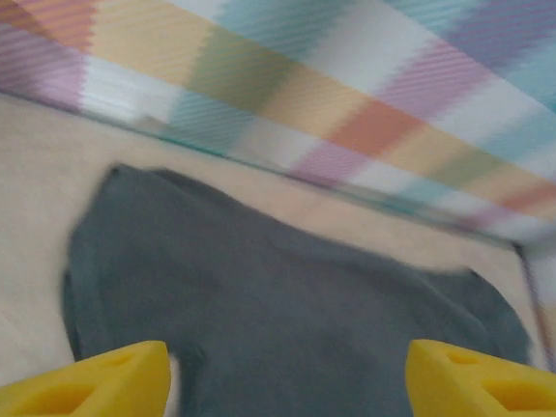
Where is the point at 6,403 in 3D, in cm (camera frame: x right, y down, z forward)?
(-4.6, 3.3, 6.3)

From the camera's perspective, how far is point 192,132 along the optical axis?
0.451 m

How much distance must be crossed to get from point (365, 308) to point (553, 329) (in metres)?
0.501

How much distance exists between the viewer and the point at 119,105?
0.407 metres

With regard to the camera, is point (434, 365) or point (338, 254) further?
point (338, 254)

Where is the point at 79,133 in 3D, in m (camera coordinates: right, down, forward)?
(-0.206, -0.078, 0.397)

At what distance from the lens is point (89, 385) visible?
0.070 m

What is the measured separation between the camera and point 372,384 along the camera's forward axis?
463mm

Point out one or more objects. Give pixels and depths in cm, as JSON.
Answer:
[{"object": "t-shirt", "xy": [290, 313], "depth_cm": 44.3}]

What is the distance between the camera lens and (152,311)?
0.366m

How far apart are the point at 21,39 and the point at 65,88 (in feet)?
0.190

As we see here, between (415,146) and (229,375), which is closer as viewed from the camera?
(229,375)

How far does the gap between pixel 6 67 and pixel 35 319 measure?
0.773 feet

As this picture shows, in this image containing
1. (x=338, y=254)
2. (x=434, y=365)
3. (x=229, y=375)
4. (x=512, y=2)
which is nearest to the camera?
(x=434, y=365)

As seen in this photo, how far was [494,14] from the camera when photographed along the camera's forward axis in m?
0.314

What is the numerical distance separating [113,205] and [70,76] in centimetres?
13.0

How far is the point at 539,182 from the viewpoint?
1.860ft

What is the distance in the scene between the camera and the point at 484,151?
0.489 metres
